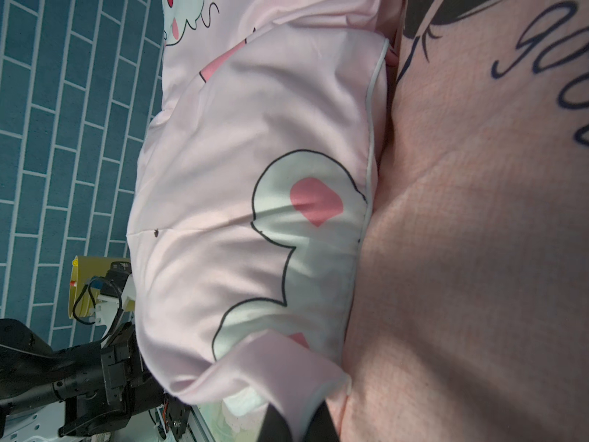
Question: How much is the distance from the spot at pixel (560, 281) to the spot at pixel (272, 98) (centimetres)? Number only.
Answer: 13.6

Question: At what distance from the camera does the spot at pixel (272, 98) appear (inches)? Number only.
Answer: 5.2

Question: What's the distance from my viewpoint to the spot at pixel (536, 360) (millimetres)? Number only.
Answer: 86

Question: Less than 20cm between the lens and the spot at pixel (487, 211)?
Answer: Yes.

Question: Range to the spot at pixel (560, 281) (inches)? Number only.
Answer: 3.3

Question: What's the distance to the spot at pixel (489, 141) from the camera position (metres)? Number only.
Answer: 0.098

